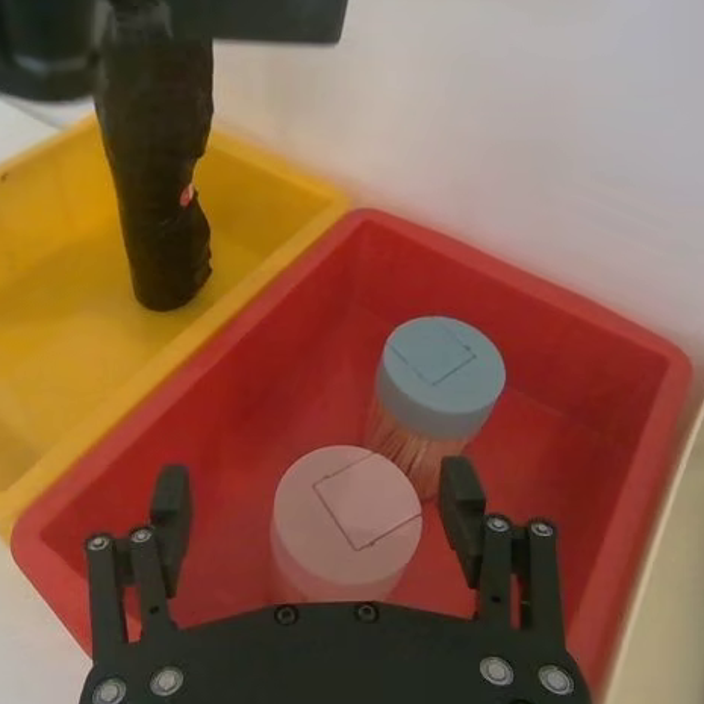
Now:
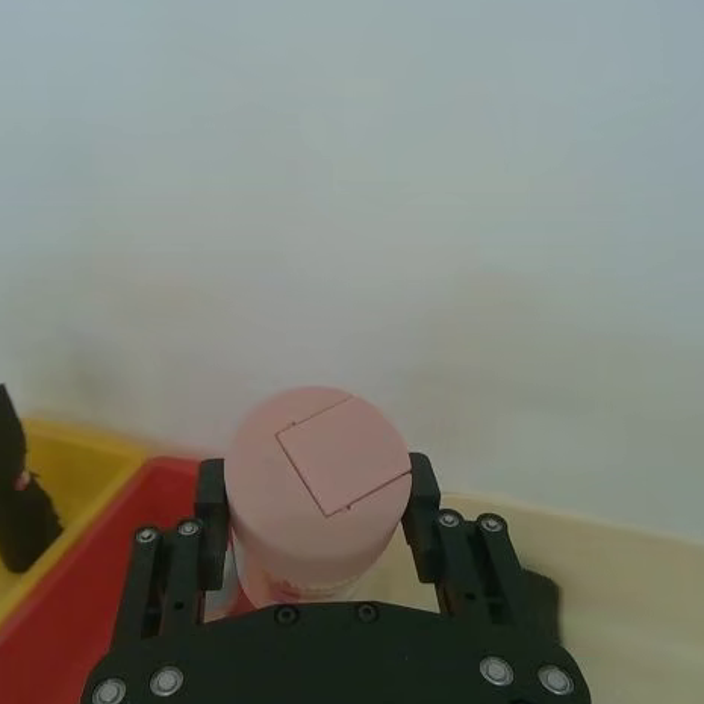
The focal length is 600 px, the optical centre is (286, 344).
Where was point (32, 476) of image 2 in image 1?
[195, 193]
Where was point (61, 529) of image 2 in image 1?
[211, 271]
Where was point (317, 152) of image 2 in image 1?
out of view
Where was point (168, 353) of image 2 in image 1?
[441, 56]
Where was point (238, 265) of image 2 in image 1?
out of view
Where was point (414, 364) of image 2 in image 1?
out of view
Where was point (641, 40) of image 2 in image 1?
out of view
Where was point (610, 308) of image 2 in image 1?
out of view
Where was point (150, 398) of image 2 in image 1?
[375, 124]
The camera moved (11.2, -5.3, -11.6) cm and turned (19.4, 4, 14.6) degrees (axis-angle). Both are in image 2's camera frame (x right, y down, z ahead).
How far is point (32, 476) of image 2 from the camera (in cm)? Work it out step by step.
Match in image 1: (195, 193)
Lens distortion: small
Corrected for the turn = (195, 193) rotated by (-19.4, -4, -14.6) degrees = (145, 430)
Shift in x = 145 - 32 = 113 px
Pixels from centre = 145 - 286 = -141 px
Depth = (focal length · move right - pixels from centre · move ahead) / shift = (600 · 11.2 - (-141) · (-11.6)) / 113 = (6720 - 1635.6) / 113 = 5084.4 / 113 = 45.0 cm
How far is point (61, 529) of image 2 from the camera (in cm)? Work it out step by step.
Match in image 1: (211, 271)
Lens distortion: small
Corrected for the turn = (211, 271) rotated by (-19.4, -4, -14.6) degrees = (176, 503)
Shift in x = 176 - 61 = 115 px
Pixels from centre = 176 - 286 = -110 px
Depth = (focal length · move right - pixels from centre · move ahead) / shift = (600 · 11.2 - (-110) · (-11.6)) / 115 = (6720 - 1276) / 115 = 5444 / 115 = 47.3 cm
